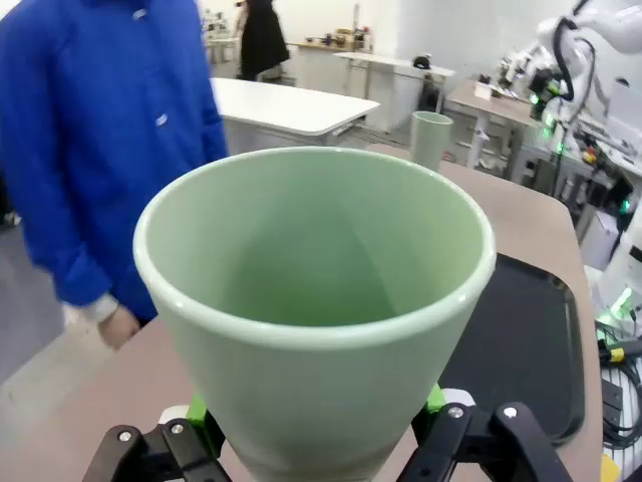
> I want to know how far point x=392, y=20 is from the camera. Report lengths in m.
3.295m
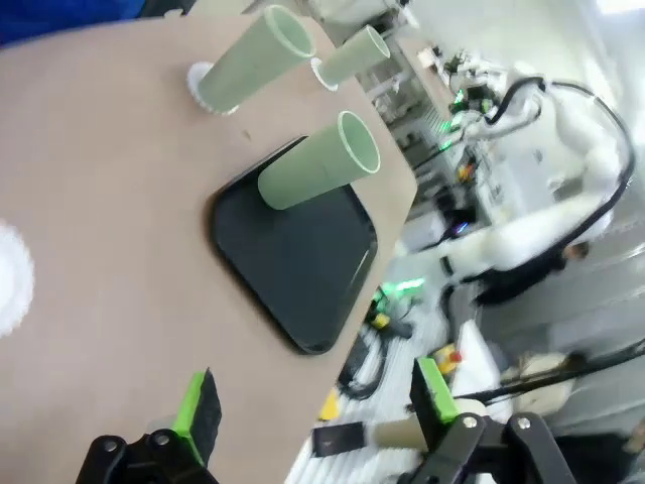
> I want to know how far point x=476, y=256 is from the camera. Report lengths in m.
0.887m
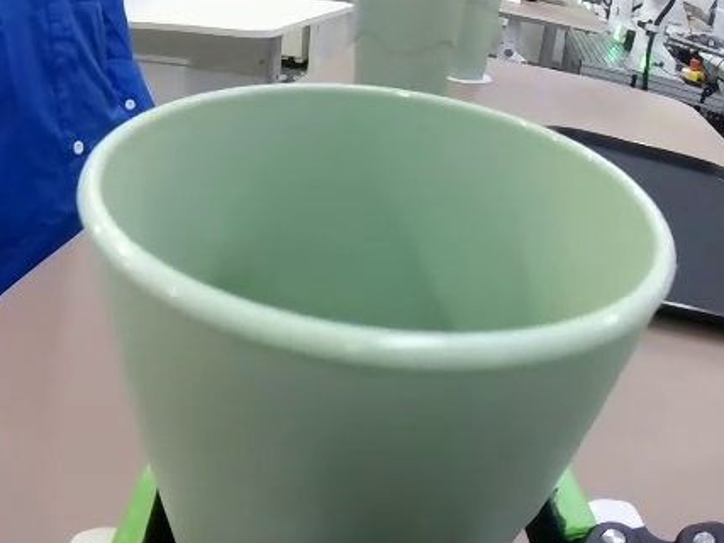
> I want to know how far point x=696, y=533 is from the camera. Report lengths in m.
0.095m
